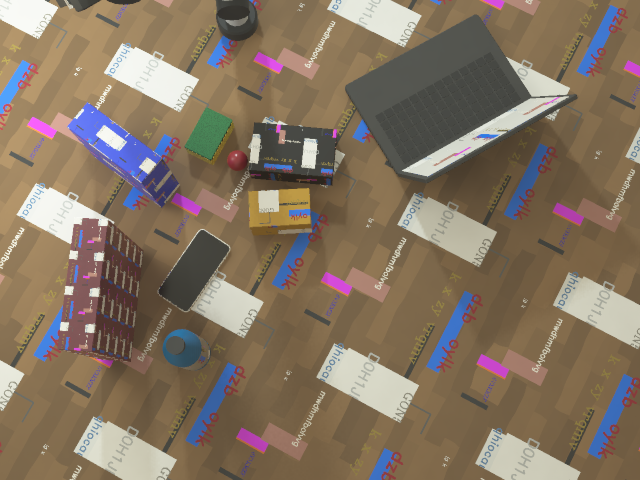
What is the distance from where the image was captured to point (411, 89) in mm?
1724

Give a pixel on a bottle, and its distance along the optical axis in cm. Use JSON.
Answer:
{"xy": [186, 350], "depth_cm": 146.7}

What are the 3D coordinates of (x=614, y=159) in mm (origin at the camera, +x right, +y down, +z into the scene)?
(569, -156, 1705)

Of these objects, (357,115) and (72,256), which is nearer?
(72,256)

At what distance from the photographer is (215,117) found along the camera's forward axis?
1689 millimetres

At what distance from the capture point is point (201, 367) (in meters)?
1.620

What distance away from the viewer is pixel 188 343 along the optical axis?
1.473 m

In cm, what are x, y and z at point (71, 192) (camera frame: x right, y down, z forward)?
(-48.0, -9.2, 170.4)

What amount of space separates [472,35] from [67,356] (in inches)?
39.20

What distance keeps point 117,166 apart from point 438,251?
2.009 feet

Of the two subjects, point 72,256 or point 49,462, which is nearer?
point 72,256

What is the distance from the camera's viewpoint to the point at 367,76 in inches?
68.12

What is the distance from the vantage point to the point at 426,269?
1668 millimetres

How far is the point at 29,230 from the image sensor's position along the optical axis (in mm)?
1690

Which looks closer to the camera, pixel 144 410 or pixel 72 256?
pixel 72 256

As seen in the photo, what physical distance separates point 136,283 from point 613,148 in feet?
3.110

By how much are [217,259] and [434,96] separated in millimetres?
526

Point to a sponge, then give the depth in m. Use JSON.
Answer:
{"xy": [209, 136], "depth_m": 1.681}

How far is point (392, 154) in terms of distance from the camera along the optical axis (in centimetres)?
169.9
